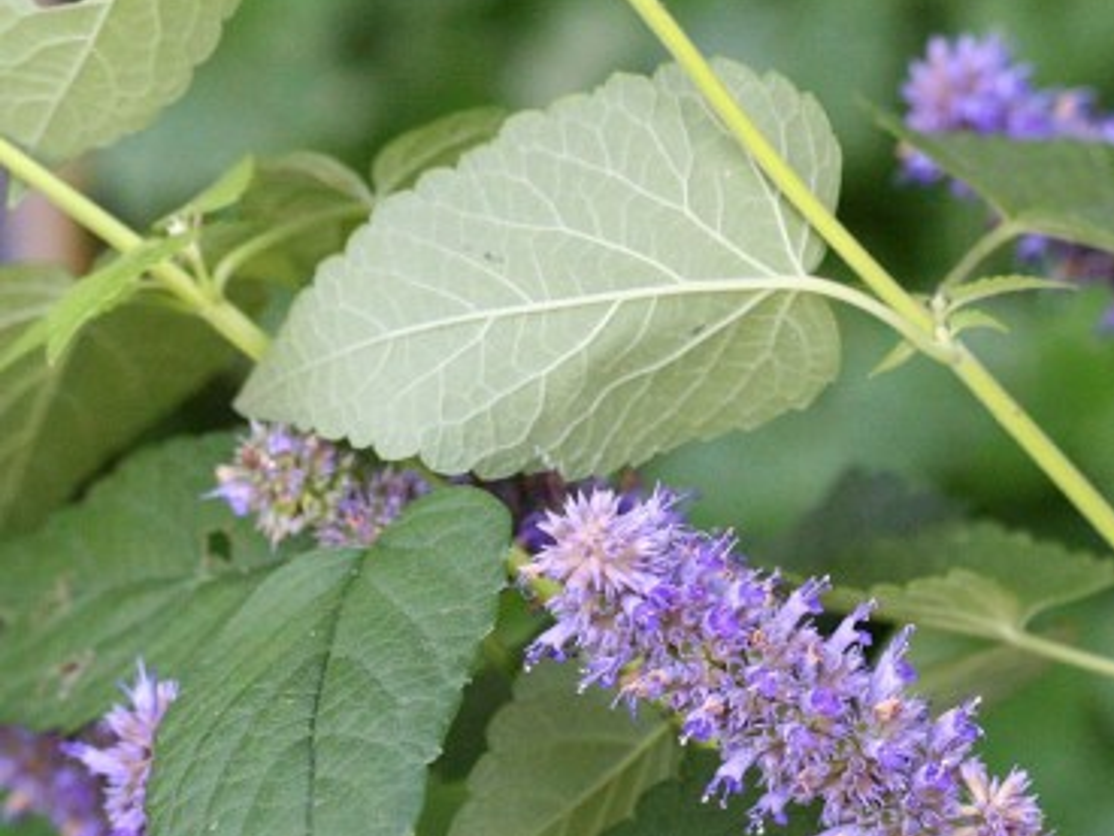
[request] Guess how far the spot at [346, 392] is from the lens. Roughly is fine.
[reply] The distance from the camera to the spot at [346, 392] is 39 centimetres.
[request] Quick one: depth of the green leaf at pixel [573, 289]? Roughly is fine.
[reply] Looking through the camera, the green leaf at pixel [573, 289] is about 40 centimetres away.
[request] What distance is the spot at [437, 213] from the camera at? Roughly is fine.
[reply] The depth of the spot at [437, 213] is 40 centimetres.
